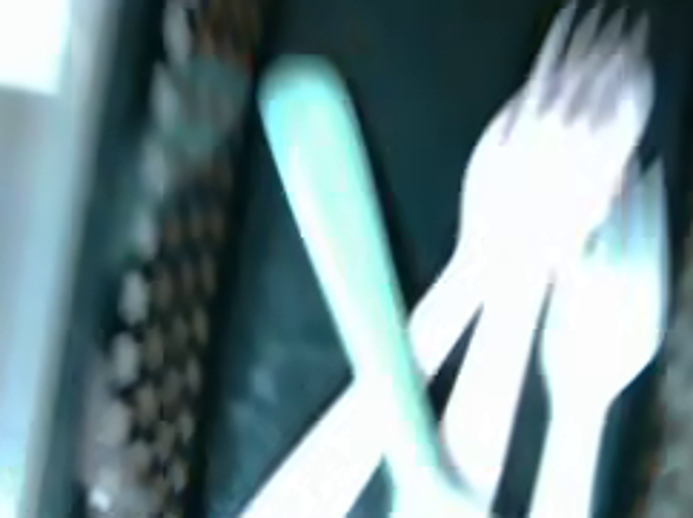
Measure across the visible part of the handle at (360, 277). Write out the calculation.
Actual size: about 11.1 cm
Endpoints: (288, 61), (427, 476)
Size in pixels = sqrt((427 - 288)^2 + (476 - 61)^2) = 438 px
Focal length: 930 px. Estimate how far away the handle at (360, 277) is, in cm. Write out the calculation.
Distance from the camera = focal length * actual size / size in pixels = 930 * 11.1 / 438 = 23.6 cm
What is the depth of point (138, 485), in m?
0.204
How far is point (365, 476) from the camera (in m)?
0.235
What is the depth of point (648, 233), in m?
0.221
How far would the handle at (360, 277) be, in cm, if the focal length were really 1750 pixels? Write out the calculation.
Distance from the camera = focal length * actual size / size in pixels = 1750 * 11.1 / 438 = 44.3 cm
